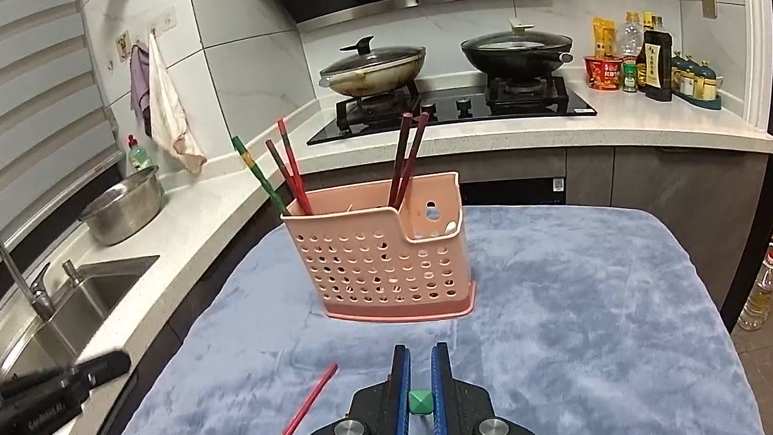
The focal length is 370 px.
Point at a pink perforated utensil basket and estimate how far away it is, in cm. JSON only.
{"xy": [378, 264], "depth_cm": 37.7}
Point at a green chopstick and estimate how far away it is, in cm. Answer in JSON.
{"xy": [271, 191], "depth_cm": 36.2}
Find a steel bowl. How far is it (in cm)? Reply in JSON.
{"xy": [125, 207], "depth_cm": 67.8}
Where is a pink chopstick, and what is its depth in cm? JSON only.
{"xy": [331, 369], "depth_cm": 37.5}
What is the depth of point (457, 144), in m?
0.781
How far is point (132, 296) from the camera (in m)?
0.486
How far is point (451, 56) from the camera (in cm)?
116.1
